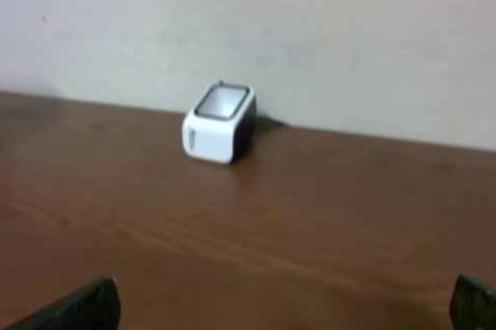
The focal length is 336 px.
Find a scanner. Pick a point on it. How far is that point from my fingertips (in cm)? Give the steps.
Where the fingertips would meet: pixel (278, 307), depth ≈ 9.5 cm
Scanner: pixel (218, 123), depth ≈ 50.5 cm
Forward = object depth - fingertip depth = 50.5 - 9.5 = 41.0 cm
Right of the fingertips ≈ -9.1 cm
Down from the fingertips ≈ -12.7 cm
Total distance = √(forward² + right² + down²) = √(41.0² + (-9.1)² + (-12.7)²) = 43.9 cm
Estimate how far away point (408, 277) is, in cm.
33.9
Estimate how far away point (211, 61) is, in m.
0.64
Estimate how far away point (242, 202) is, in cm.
44.4
